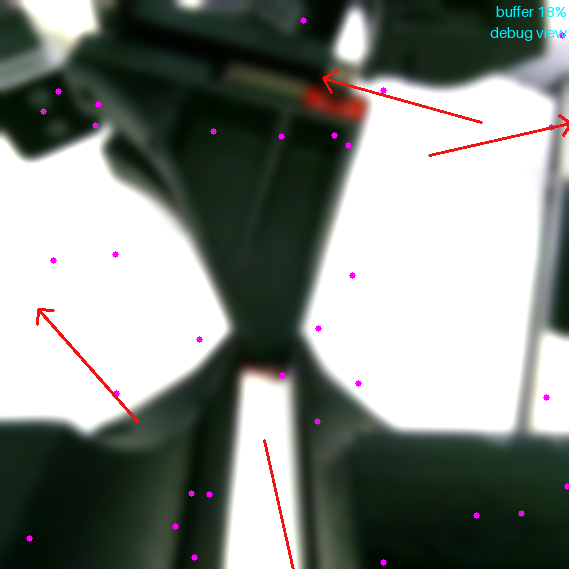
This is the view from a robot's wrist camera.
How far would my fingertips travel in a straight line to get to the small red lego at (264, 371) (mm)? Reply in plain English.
The fingertips are 40 mm from the small red lego at (264, 371).

